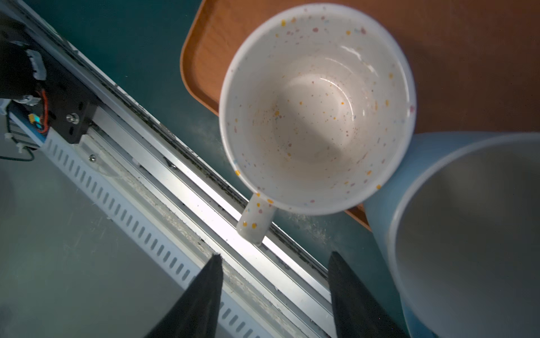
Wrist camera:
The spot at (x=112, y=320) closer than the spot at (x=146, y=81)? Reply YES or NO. NO
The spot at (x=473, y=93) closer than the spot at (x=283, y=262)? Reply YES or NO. YES
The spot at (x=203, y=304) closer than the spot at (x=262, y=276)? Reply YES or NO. YES
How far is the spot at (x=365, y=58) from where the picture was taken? approximately 9.8cm
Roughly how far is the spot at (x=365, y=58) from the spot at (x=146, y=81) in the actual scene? approximately 22.5cm
